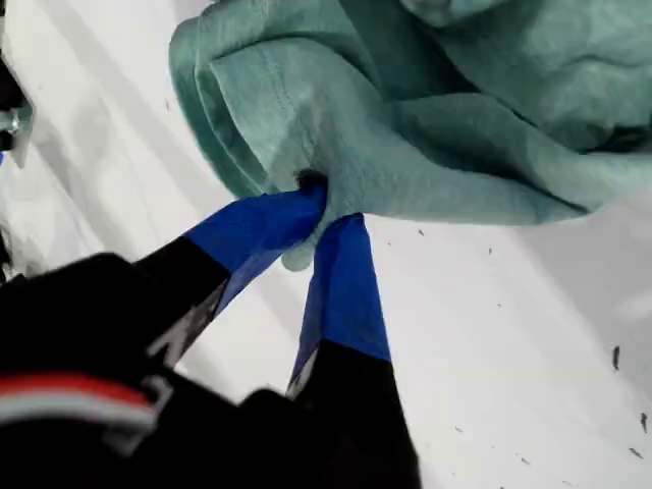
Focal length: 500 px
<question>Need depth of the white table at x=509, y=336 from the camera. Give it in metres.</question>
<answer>About 0.228 m</answer>
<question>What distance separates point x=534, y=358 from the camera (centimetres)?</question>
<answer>About 22.5 cm</answer>
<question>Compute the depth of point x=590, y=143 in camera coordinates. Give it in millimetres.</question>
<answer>About 156 mm</answer>
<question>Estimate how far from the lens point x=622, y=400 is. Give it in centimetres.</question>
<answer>About 20.7 cm</answer>
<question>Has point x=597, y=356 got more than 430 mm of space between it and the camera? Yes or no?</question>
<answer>No</answer>
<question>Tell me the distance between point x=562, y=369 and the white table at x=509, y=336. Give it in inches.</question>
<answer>About 1.0 in</answer>
